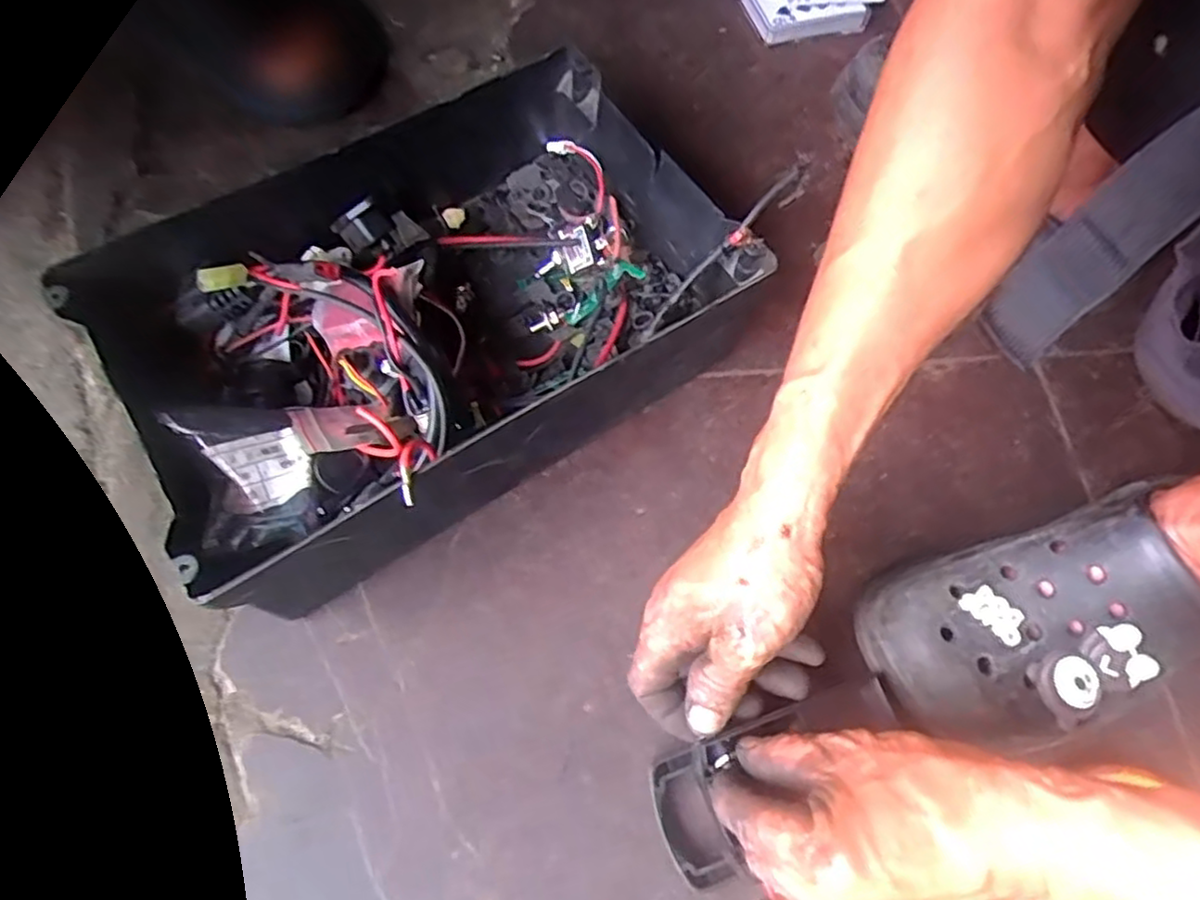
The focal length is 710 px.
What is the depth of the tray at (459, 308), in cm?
41.7
